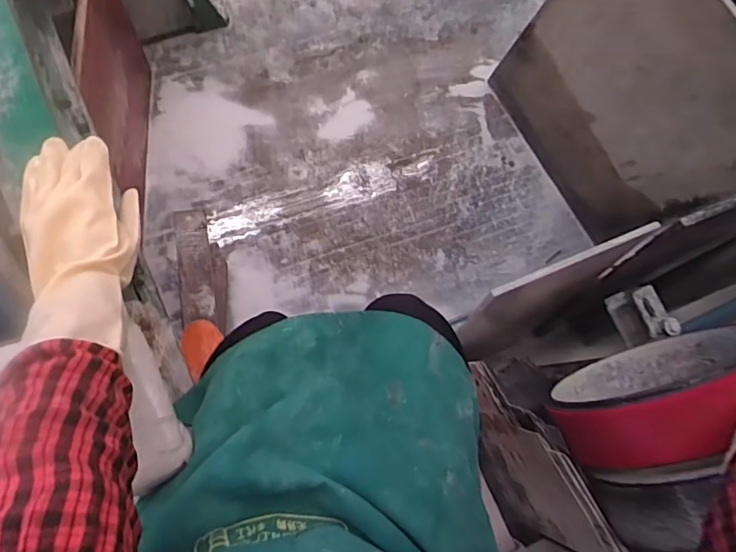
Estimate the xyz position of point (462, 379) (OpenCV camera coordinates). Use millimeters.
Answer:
(104, 115, 585)

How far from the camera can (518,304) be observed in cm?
129.6

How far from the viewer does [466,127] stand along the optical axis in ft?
4.636

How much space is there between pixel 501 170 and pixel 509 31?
1.351ft

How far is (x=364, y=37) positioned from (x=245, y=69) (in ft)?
1.093

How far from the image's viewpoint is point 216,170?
1.274m

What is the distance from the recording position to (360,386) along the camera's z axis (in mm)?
555

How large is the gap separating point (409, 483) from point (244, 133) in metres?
1.043

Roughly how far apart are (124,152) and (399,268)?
691mm

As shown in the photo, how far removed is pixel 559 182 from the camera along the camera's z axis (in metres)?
1.443

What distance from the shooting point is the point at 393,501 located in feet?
1.609

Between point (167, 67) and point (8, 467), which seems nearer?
point (8, 467)

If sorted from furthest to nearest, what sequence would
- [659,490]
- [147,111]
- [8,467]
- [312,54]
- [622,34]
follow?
1. [312,54]
2. [147,111]
3. [622,34]
4. [659,490]
5. [8,467]

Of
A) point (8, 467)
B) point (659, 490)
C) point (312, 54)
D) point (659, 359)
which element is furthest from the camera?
point (312, 54)

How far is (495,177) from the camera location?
1.407 m

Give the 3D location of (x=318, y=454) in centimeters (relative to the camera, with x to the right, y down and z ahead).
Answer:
(-5.1, 18.3, 53.1)

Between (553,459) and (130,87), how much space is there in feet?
3.564

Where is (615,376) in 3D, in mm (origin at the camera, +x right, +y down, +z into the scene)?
(384, 156, 831)

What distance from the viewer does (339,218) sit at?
131.5cm

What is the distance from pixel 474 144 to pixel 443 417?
40.87 inches

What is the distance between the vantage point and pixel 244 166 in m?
1.291

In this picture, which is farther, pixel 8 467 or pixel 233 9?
pixel 233 9

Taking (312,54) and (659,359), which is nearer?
(659,359)
